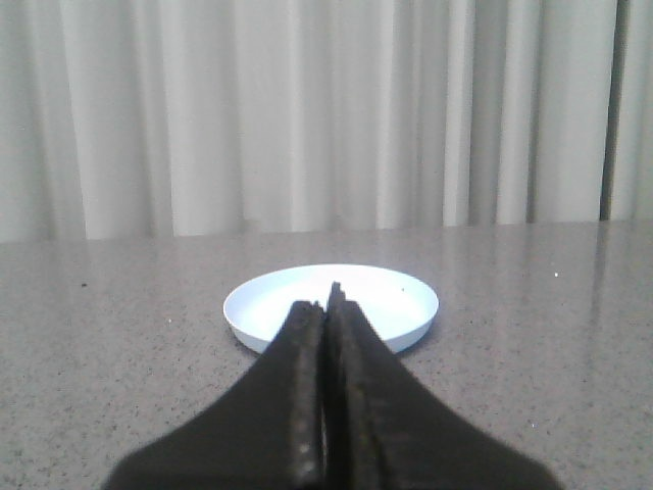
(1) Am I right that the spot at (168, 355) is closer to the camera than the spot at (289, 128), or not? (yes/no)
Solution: yes
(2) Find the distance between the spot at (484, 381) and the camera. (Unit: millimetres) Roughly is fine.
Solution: 337 mm
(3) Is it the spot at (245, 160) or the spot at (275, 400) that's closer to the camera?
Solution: the spot at (275, 400)
